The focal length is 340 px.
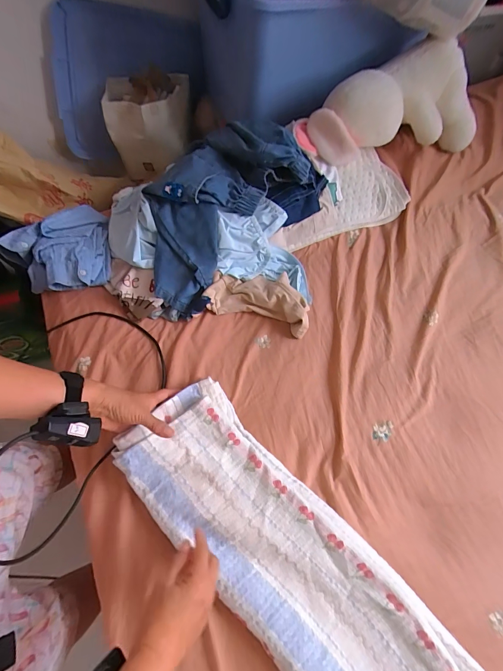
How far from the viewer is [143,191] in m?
0.64

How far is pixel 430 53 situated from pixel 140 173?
767 mm

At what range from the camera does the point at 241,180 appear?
0.63 metres

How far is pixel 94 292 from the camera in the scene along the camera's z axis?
0.65m

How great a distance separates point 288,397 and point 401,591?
0.983 feet

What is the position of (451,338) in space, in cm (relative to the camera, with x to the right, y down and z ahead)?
(36.3, 0.5, 61.1)

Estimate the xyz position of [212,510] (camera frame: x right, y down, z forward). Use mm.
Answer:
(-56, 253, 488)

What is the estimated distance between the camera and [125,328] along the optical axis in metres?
0.62

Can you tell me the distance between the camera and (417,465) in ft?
1.77

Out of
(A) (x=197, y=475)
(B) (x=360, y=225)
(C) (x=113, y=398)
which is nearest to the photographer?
(C) (x=113, y=398)

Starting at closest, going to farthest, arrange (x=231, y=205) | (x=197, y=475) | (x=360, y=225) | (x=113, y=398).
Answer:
(x=113, y=398) → (x=197, y=475) → (x=231, y=205) → (x=360, y=225)

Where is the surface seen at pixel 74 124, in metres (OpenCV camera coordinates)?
(-0.496, -0.592, 0.944)

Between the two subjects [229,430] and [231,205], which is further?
[231,205]

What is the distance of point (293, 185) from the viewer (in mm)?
644

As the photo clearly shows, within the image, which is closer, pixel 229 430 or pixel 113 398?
pixel 113 398

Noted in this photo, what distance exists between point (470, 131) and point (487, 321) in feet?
1.43

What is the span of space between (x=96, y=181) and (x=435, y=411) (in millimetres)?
983

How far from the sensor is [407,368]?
1.929ft

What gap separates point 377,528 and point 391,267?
18.12 inches

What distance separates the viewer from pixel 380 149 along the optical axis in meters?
0.77

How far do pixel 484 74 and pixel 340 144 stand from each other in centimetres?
48.1

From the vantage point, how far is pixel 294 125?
700 mm

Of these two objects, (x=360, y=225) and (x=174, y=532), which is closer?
(x=174, y=532)
